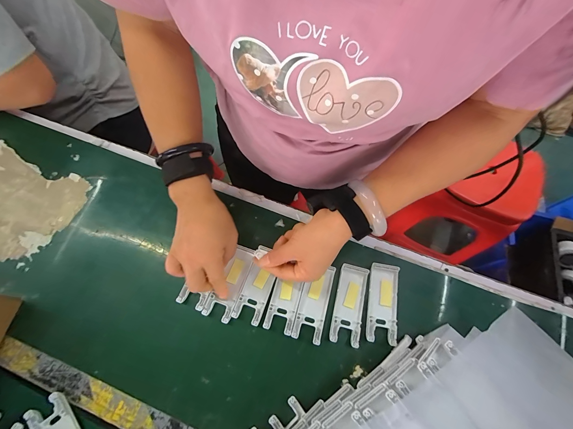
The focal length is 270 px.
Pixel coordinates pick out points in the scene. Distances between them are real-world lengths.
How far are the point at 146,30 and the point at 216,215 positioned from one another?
205 mm

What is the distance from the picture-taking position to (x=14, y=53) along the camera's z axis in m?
0.438

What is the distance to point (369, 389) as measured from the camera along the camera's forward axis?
0.953 feet

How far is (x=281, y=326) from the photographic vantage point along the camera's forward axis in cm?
36.4

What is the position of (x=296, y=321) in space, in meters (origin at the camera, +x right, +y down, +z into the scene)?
(0.014, 0.146, 0.361)

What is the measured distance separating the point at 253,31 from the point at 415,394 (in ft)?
1.156

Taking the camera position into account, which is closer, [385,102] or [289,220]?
[385,102]

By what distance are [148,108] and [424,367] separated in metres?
0.404

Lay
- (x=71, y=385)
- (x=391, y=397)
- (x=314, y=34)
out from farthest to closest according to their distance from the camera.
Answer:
(x=71, y=385) → (x=391, y=397) → (x=314, y=34)

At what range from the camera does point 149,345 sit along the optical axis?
356 mm

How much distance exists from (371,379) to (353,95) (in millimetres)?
306

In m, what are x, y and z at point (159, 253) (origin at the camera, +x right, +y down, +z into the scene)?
(-0.192, 0.059, 0.402)

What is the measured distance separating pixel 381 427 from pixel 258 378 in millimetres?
149

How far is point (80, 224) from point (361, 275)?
0.441 meters

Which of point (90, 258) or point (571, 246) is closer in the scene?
point (90, 258)

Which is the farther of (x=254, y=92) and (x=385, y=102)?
(x=254, y=92)

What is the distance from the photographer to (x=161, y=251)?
1.322ft

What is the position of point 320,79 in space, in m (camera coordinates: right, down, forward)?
(0.026, -0.104, 0.204)

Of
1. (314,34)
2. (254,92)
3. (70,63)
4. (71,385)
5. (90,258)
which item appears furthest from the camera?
(70,63)

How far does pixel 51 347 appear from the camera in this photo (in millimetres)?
350

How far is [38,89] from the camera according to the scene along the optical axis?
47.5 cm

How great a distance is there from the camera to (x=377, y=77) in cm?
18.5

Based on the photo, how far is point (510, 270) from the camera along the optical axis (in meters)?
0.873
